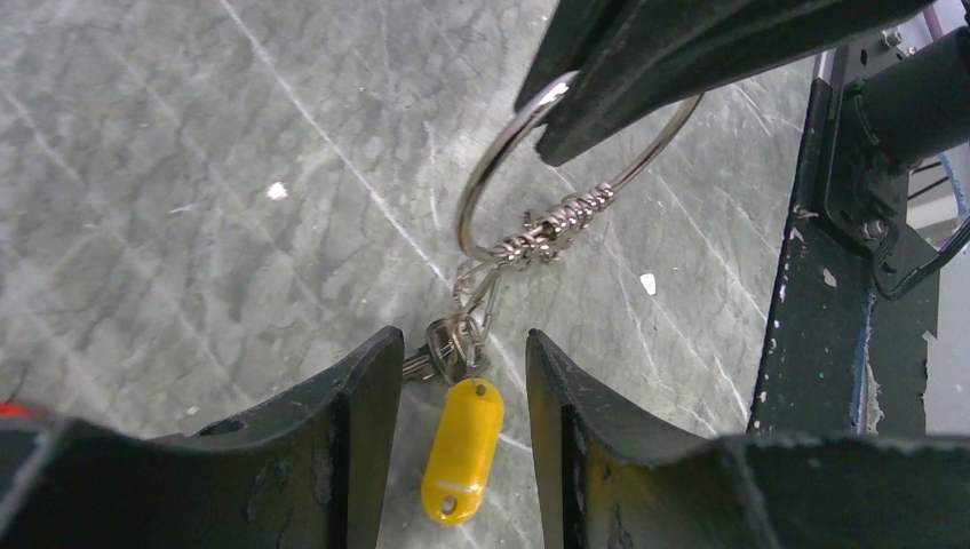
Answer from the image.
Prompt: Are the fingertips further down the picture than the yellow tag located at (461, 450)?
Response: no

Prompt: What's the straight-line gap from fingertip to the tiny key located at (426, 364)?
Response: 3.1 centimeters

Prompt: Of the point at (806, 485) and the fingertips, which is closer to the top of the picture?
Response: the fingertips

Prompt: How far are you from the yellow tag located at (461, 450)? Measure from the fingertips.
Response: 3.8 centimeters

